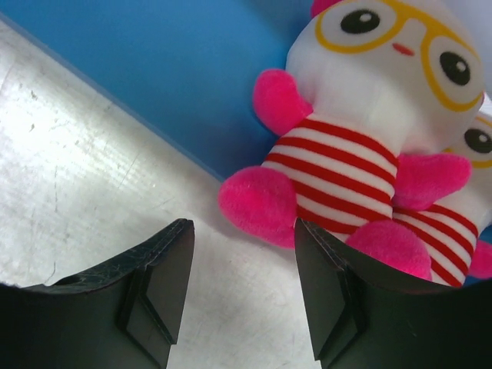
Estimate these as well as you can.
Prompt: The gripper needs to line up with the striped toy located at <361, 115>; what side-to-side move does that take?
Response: Something like 3 in right.

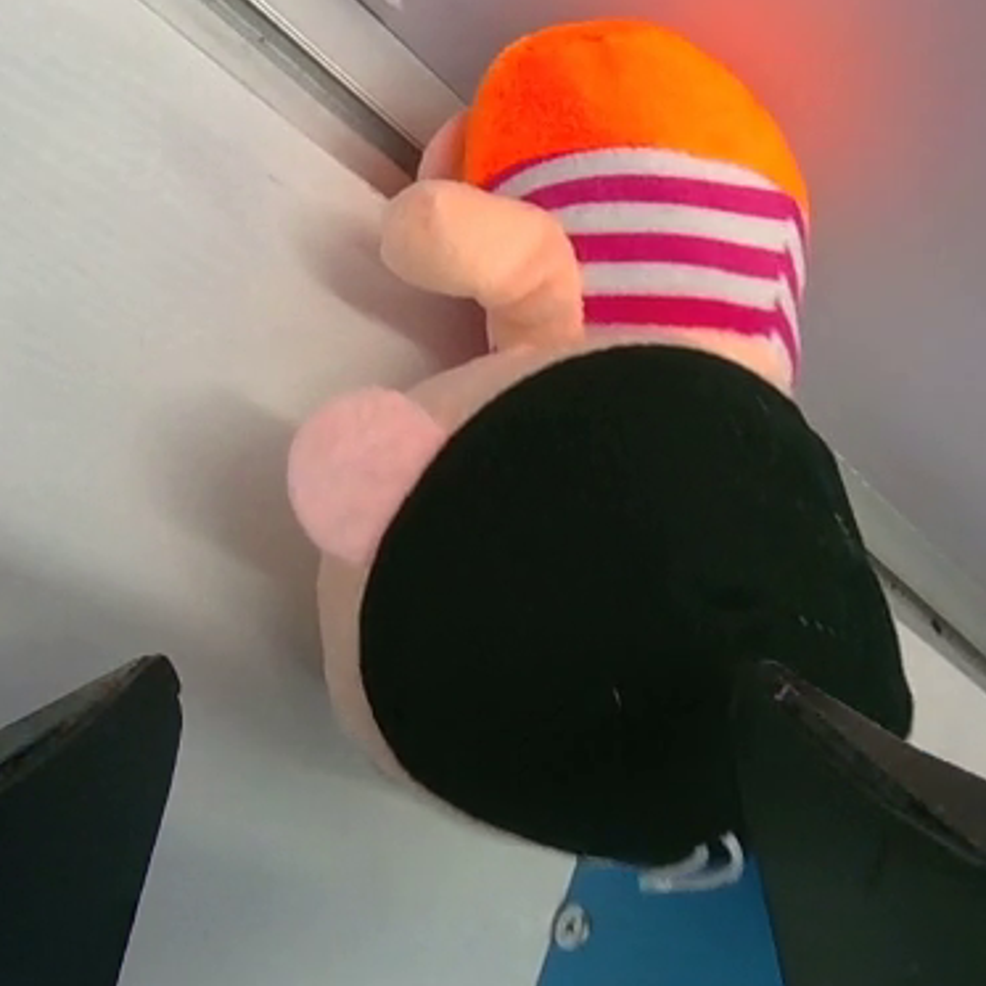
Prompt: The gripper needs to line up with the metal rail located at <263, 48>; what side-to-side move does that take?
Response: Something like 2 in left.

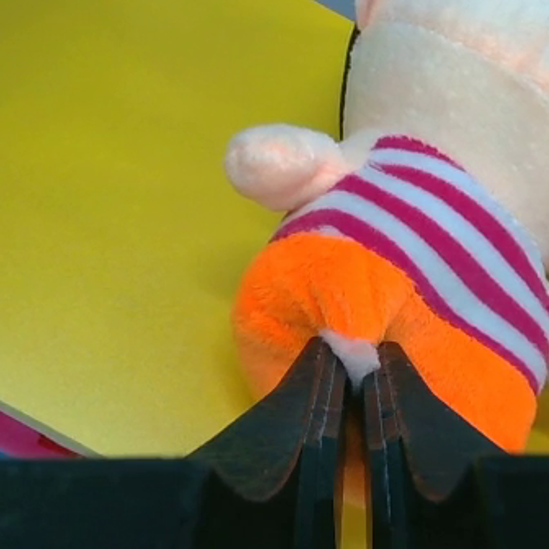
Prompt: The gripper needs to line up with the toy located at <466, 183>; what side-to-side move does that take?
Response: Something like 1 in right.

